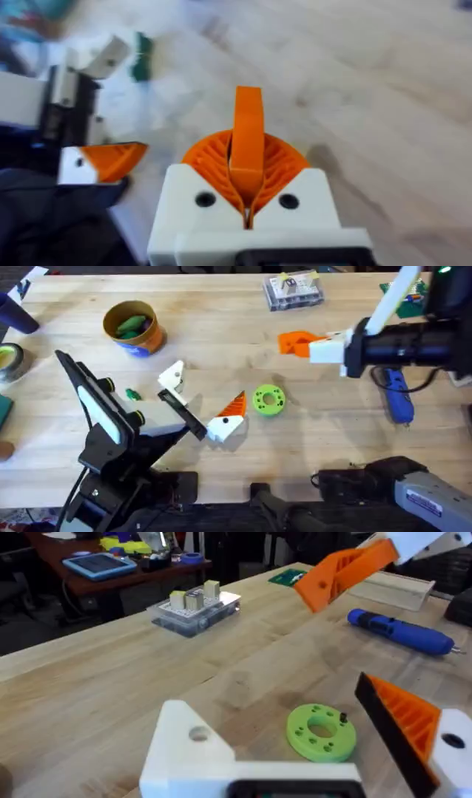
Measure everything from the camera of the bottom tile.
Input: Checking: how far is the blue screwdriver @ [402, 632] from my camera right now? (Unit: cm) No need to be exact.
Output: Roughly 54 centimetres.
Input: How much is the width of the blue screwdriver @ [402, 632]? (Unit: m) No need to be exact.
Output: I'd put it at 0.05 metres.
